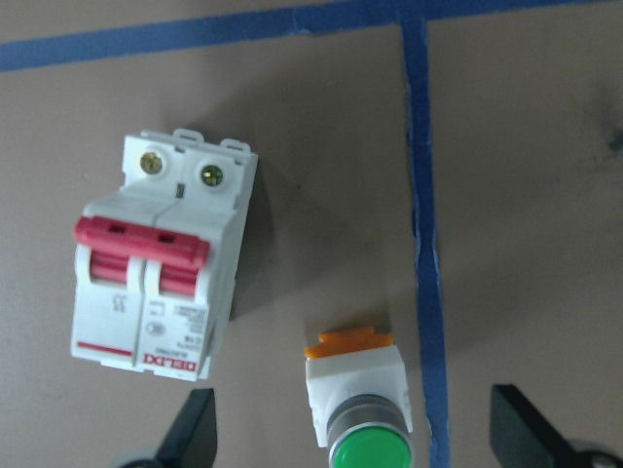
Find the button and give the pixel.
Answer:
(359,404)

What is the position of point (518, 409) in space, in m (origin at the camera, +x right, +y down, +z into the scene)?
(0.057, 0.050, 0.126)

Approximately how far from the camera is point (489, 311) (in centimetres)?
19.5

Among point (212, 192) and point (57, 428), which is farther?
point (57, 428)

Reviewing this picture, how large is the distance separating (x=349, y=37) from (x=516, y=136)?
7.5 centimetres

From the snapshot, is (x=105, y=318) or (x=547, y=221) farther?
(x=547, y=221)

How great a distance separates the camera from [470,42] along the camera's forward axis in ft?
0.546

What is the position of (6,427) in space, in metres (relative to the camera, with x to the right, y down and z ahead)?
(-0.142, 0.090, 0.204)

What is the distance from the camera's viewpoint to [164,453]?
0.109 m

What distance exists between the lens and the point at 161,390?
0.201 m

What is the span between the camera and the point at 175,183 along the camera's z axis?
0.439 feet

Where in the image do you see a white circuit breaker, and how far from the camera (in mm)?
(158, 274), 114 mm

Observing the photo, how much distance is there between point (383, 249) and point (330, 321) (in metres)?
0.039

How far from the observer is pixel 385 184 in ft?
0.589

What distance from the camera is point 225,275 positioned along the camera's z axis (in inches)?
5.67

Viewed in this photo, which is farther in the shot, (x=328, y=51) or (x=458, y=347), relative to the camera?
(x=458, y=347)

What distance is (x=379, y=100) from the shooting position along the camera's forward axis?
6.73 inches

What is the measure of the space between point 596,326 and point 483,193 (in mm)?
82

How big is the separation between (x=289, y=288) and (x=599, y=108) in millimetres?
141
